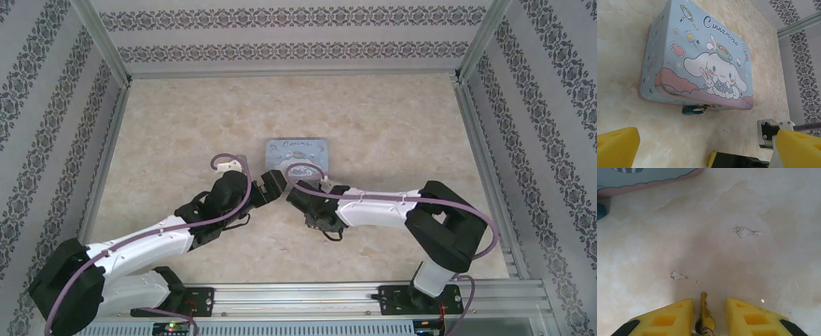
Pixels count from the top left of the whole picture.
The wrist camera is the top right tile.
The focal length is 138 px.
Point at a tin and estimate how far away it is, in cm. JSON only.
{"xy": [702, 42], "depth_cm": 17.9}
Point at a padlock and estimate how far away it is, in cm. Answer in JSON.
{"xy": [694, 110], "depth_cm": 20.4}
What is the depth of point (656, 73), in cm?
13.8
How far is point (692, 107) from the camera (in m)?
0.208
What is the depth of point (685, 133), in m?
0.221
